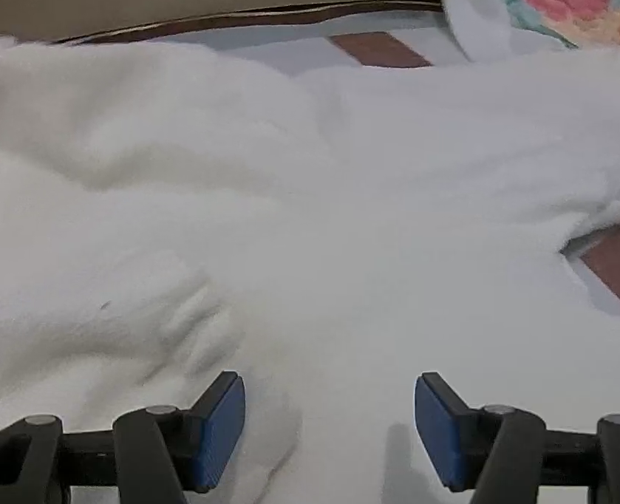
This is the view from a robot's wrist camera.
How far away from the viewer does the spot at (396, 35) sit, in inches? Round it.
It's 18 in away.
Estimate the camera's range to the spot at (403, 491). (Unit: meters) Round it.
It's roughly 0.17 m from the lens.
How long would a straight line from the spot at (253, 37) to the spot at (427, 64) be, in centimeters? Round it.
My estimate is 15 cm.
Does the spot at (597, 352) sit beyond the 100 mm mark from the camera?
Yes.
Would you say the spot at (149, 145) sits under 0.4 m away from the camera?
Yes.
